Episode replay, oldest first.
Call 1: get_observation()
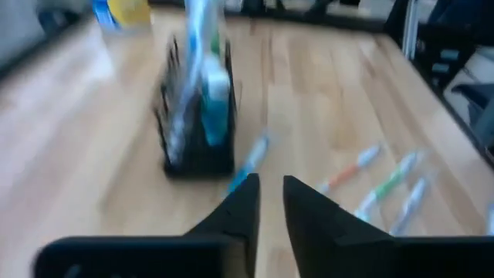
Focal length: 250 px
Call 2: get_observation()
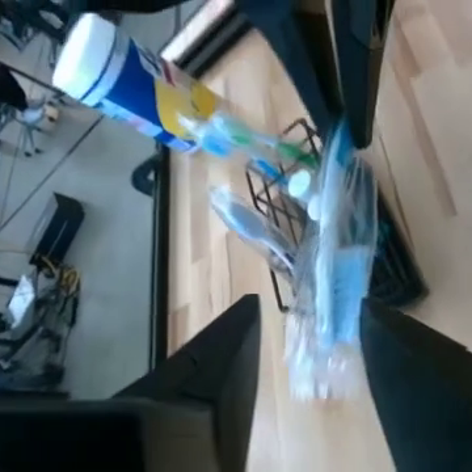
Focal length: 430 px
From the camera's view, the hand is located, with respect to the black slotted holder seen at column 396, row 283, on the left.
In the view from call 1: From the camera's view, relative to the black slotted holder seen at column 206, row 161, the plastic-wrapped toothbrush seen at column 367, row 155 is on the right.
